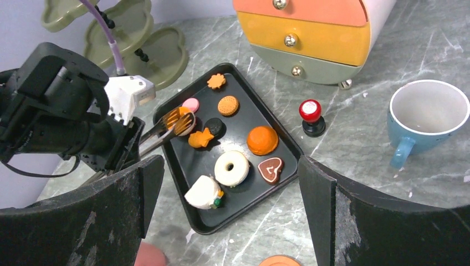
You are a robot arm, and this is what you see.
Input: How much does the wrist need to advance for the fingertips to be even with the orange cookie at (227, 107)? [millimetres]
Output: ~304 mm.
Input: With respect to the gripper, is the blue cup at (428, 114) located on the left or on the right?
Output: Right.
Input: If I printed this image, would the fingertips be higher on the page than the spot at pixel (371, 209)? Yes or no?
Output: Yes.
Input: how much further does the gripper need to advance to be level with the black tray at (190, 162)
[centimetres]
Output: ~20.4 cm.
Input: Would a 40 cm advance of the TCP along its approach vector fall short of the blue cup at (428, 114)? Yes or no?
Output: No.
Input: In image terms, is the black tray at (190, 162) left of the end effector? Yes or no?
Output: Yes.
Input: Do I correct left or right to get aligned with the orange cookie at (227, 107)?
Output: Left.
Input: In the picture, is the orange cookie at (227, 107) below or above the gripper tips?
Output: Above.
